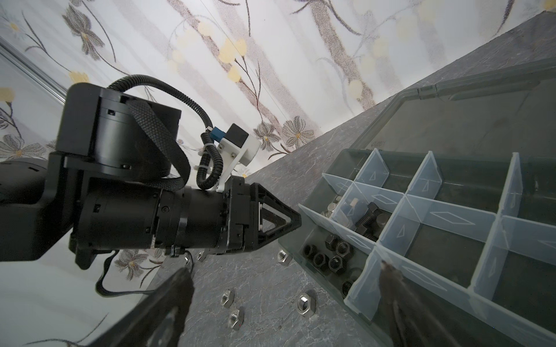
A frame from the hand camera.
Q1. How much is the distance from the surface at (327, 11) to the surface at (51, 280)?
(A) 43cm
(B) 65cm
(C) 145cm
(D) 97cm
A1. (D) 97cm

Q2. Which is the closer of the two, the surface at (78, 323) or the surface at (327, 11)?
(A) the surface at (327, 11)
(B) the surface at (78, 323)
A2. (A) the surface at (327, 11)

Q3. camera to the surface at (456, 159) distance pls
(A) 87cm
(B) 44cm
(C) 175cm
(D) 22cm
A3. (D) 22cm

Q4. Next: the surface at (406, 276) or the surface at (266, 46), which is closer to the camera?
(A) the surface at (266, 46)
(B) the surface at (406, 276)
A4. (B) the surface at (406, 276)

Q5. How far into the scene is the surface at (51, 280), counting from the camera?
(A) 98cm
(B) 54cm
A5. (B) 54cm

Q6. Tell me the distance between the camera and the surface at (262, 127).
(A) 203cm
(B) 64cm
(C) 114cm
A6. (B) 64cm

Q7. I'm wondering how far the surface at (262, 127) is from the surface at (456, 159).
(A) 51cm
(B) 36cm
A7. (A) 51cm

